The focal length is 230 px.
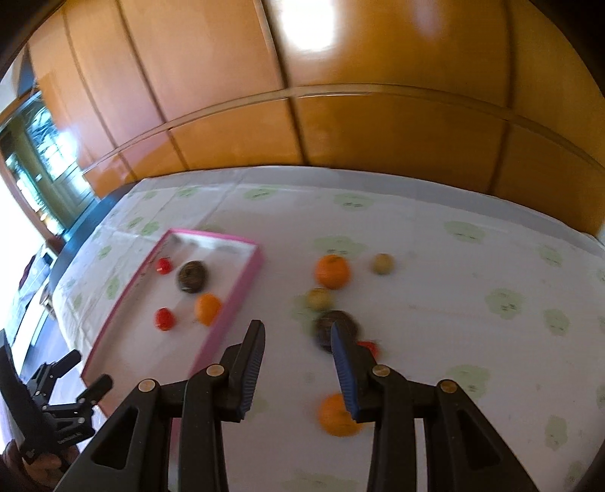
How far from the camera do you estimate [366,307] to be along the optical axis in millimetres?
240

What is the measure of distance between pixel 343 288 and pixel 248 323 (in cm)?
11.5

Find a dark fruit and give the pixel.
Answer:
(346, 322)

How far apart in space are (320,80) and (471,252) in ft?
1.155

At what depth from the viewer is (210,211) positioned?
0.407 m

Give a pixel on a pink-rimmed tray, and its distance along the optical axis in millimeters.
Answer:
(242,291), 270 millimeters

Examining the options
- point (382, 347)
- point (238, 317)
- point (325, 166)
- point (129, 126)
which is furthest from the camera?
point (129, 126)

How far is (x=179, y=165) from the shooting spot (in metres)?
0.591

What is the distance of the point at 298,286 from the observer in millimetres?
273

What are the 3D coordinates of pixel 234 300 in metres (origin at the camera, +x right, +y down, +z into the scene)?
(-0.074, 0.041, 0.257)

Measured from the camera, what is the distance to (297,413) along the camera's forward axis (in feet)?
0.605

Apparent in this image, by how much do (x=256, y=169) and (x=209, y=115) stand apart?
18.2 centimetres

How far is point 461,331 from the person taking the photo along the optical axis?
0.195m

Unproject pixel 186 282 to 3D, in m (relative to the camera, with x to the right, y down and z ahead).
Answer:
(-0.144, 0.024, 0.274)

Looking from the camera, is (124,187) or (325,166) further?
(124,187)

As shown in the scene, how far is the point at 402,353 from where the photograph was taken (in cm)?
20.0

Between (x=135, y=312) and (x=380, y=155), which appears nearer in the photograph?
(x=135, y=312)

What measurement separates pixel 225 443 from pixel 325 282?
0.662ft

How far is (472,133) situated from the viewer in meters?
0.252
